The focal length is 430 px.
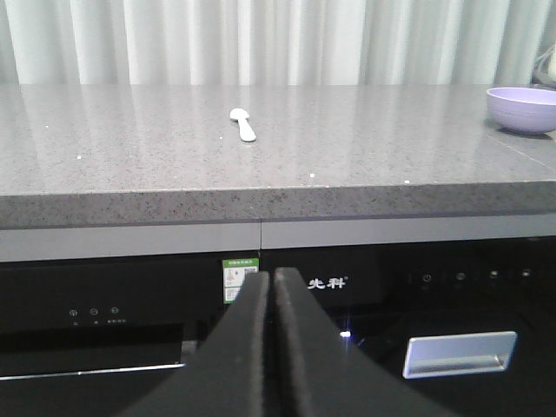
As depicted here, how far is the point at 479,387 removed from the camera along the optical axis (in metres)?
0.681

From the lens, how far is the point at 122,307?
1.769 ft

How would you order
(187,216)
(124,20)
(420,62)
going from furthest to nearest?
(420,62) → (124,20) → (187,216)

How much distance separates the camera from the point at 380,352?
24.67 inches

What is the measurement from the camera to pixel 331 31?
3.559ft

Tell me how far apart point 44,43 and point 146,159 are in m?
0.678

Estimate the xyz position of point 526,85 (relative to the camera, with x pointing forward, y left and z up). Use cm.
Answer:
(114.5, -67.6, 27.8)

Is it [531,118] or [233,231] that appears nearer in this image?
[233,231]

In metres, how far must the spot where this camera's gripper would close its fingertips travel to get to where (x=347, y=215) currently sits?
0.407

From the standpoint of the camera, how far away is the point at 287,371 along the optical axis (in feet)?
0.296

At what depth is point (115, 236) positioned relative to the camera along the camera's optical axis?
500 millimetres

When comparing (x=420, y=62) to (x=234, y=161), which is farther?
(x=420, y=62)

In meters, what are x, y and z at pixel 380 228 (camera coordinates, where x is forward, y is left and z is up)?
(0.538, -0.139, -0.047)

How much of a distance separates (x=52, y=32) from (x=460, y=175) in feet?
3.202

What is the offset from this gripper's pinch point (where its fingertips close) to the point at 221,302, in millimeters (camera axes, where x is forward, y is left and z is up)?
(437, 61, -114)

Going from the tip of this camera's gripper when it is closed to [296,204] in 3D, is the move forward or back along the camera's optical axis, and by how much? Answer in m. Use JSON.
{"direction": "forward", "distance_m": 0.380}

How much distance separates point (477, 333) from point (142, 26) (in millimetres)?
937

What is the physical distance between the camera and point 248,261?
539 millimetres

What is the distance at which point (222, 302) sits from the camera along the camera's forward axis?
0.558 m

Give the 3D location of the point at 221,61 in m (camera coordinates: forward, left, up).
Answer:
(1.103, 0.119, 0.331)

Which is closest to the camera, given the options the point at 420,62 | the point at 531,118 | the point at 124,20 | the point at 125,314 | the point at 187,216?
the point at 187,216

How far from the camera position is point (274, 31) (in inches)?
42.79

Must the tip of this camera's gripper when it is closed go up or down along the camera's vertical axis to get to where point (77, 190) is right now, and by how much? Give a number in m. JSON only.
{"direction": "up", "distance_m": 0.030}

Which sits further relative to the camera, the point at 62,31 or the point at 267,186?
the point at 62,31

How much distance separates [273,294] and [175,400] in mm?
50

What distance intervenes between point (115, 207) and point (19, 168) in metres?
0.151

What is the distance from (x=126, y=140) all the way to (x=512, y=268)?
572 mm
